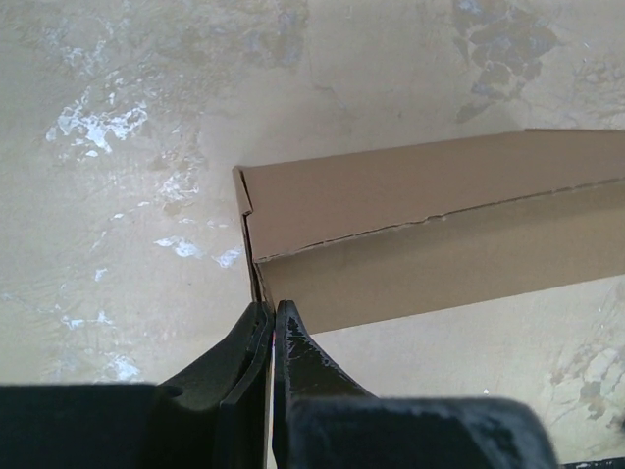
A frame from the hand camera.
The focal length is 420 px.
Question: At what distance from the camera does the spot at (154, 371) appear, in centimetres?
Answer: 36.7 cm.

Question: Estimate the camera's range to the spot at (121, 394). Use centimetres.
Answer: 3.2 cm.

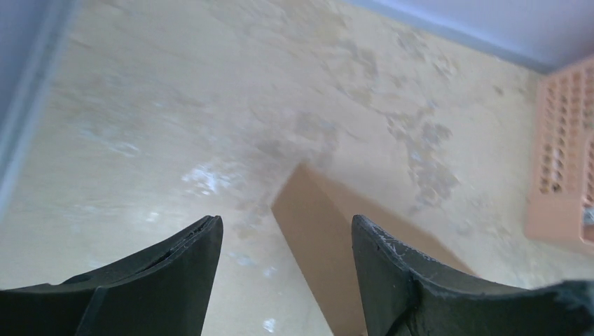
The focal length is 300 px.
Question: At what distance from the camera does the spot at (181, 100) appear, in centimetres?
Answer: 41.8 cm.

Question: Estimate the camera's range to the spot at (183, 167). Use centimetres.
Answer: 40.5 cm.

